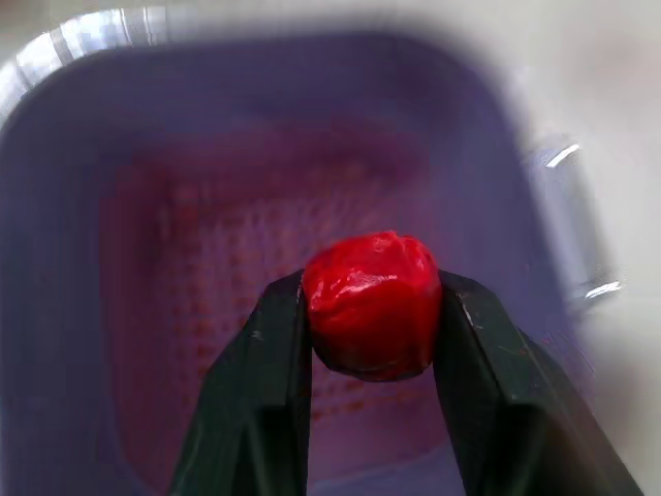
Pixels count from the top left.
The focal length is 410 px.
Question: Tell me the distance from the viewpoint to the spot at <405, 200>. Tell me briefly.
Answer: 0.17 m, roughly.

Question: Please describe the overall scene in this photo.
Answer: A dark gripper holds a small, shiny, rounded red object between its two fingers. Beneath it is a blurred purple container with rounded corners and a pinkish, textured bottom. The container rests on a pale surface, with clear, shiny items partly visible beside it.

Question: From this vantage point, how far off is the cherry at pixel <372, 299>? Tell me briefly.
Answer: 0.07 m.

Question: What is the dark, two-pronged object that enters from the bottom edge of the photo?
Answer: A pair of gripper fingers

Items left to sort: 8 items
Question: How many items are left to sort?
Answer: 8 items

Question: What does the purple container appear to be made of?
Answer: It appears to be made of plastic.

